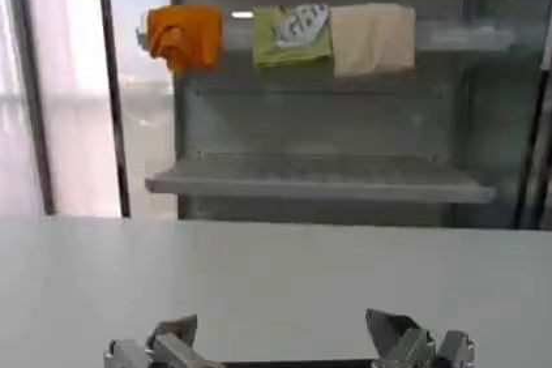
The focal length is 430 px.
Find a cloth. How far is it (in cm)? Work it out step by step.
Pixel: (372, 28)
Edge pixels: (333, 42), (413, 35)
Apparent size = √((413 − 333)² + (42 − 35)²) = 80 px
Real size ≈ 18.4 cm
Depth = focal length × real size / apparent size = 430 × 18.4 / 80 = 98.9 cm
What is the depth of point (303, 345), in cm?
31.5
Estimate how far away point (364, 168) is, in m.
1.258
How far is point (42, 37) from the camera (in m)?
1.676
